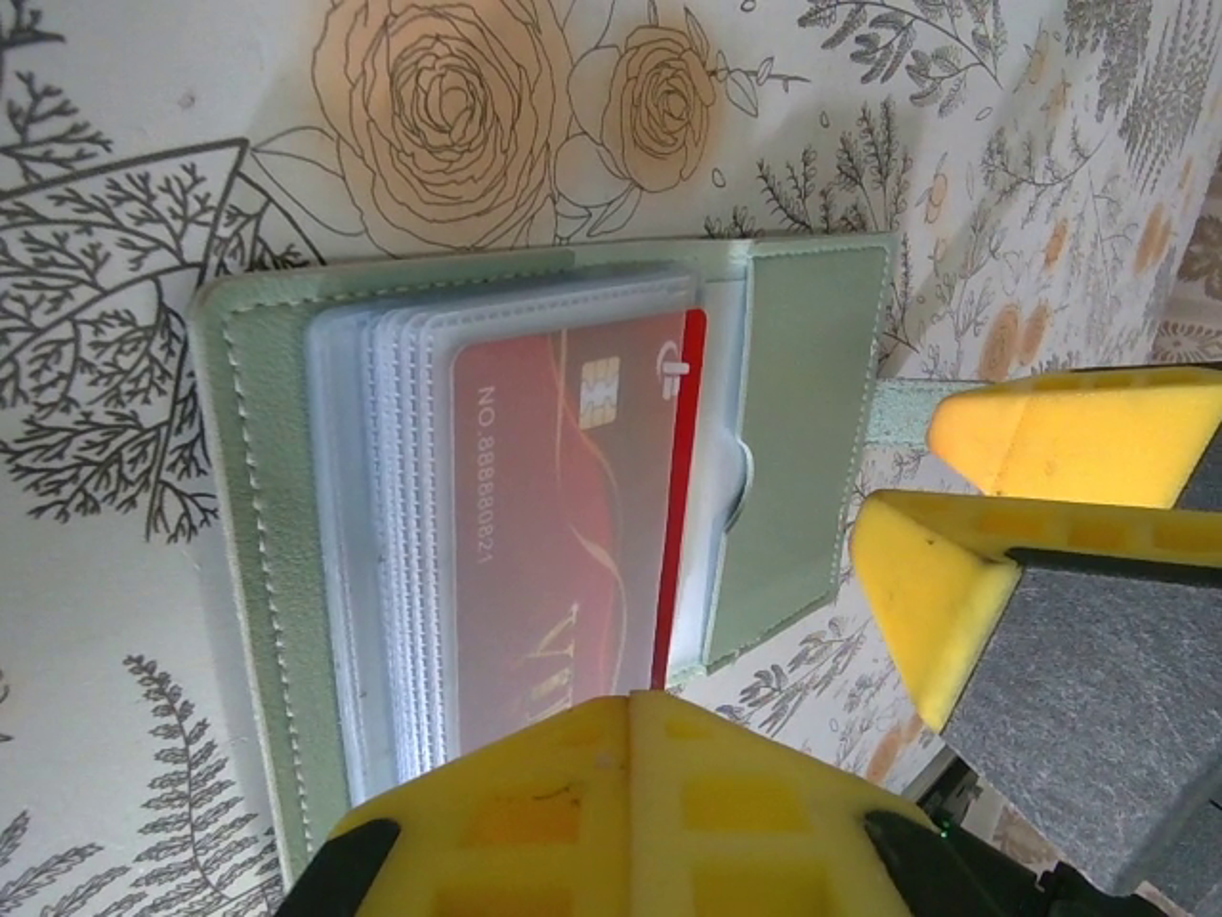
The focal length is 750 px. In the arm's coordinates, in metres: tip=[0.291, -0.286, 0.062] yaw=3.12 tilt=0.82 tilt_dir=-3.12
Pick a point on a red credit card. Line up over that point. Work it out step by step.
Red credit card: pixel (575, 497)
Going straight down, the gripper lands at: (480, 630)
Offset right in the image ≈ 0.020 m
Offset up in the image ≈ 0.015 m
Image right, in the arm's axes = (cos(yaw), sin(yaw)) = (cos(3.12), sin(3.12)) = (-1.000, 0.022)
Image up, in the arm's axes = (-sin(yaw), cos(yaw)) = (-0.022, -1.000)
Move = offset right · image right + offset up · image up = 0.020 · (-1.000, 0.022) + 0.015 · (-0.022, -1.000) = (-0.020, -0.015) m
New position = tip + move = (0.291, -0.286) + (-0.020, -0.015) = (0.271, -0.301) m
Distance to move = √((-0.020)² + (-0.015)²) = 0.025 m
Already lined up (within 0.02 m)? 0.025 ≥ 0.02, so no
